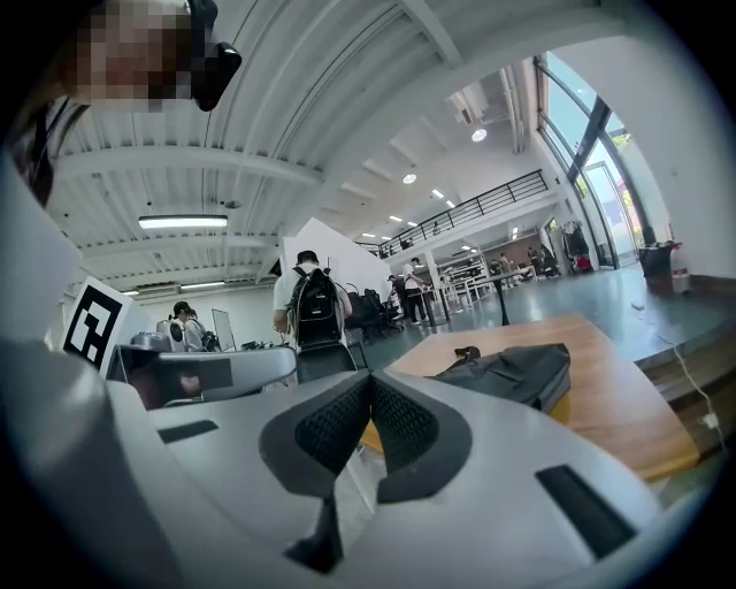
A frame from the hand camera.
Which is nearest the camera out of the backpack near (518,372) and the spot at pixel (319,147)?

The backpack near (518,372)

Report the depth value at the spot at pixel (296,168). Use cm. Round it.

170 centimeters

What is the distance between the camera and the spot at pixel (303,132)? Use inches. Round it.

53 inches

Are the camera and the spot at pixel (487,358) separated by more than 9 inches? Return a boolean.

True

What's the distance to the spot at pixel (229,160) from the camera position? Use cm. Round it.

117 centimeters

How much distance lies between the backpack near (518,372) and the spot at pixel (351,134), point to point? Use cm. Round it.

233 centimeters

